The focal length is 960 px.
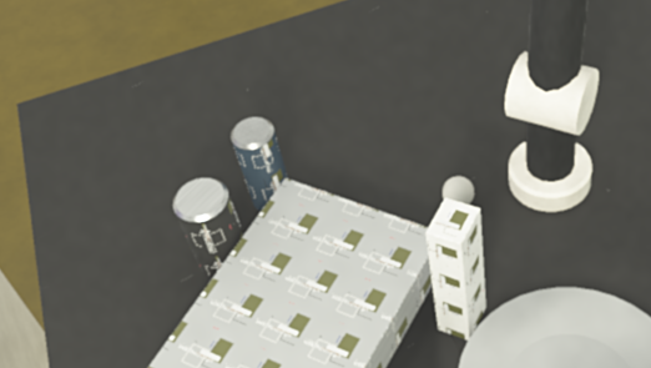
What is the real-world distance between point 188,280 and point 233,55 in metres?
0.409

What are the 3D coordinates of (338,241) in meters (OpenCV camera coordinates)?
(0.016, 0.068, 1.139)

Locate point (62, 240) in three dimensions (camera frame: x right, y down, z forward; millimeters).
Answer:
(-346, 74, 1291)

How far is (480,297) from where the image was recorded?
1.083 m

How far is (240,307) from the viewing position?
3.615 feet

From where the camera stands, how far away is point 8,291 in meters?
1.752

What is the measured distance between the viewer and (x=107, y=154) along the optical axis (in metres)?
1.381

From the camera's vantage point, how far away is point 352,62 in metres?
1.423

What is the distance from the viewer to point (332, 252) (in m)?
1.130

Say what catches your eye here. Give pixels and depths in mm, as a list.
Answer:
- ball (458, 190): 1192 mm
- box (457, 267): 989 mm
- can (208, 222): 1124 mm

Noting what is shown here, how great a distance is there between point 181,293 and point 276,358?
20.4cm

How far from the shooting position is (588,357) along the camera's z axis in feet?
3.456

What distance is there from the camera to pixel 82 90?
4.843ft
